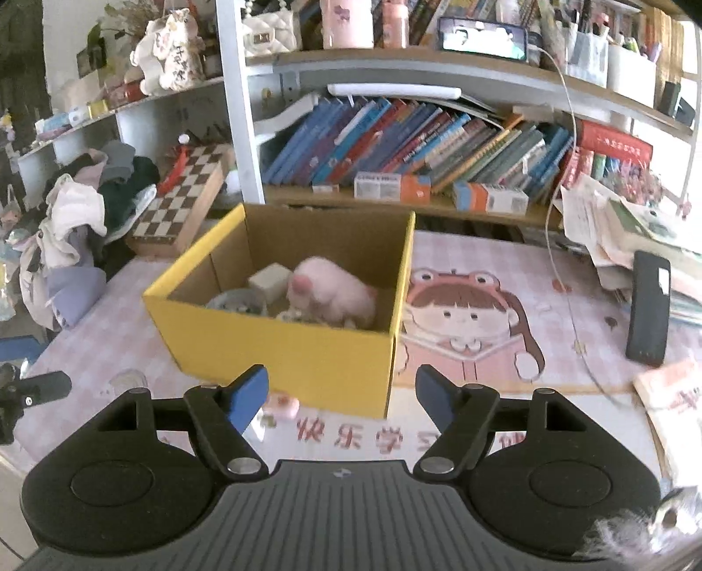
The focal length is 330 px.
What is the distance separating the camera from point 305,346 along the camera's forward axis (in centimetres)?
25.0

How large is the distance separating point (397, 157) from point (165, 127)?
2.347ft

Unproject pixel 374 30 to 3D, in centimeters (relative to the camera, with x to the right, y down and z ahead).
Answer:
(5.7, -44.4, 42.1)

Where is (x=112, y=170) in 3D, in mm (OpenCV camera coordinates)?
(-497, -267, 550)

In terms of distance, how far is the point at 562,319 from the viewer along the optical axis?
38.4 cm

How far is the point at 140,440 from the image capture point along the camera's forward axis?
0.057 m

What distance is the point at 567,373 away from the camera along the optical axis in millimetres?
314

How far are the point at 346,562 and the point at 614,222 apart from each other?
1.916 feet

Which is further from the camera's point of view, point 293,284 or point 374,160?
point 374,160

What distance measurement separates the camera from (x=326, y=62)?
1.752 ft

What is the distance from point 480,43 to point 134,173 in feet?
2.469

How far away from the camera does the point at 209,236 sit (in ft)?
1.197

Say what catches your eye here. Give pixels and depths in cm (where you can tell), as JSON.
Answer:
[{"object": "black phone", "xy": [650, 307]}, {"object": "pink plush toy", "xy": [334, 292], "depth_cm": 35.4}, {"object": "white block", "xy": [270, 279], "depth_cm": 43.5}]

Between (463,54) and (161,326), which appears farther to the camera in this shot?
(463,54)

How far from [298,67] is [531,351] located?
0.661 meters

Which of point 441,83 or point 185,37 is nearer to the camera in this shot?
point 185,37

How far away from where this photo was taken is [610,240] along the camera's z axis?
1.237 ft

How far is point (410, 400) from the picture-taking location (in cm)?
31.2
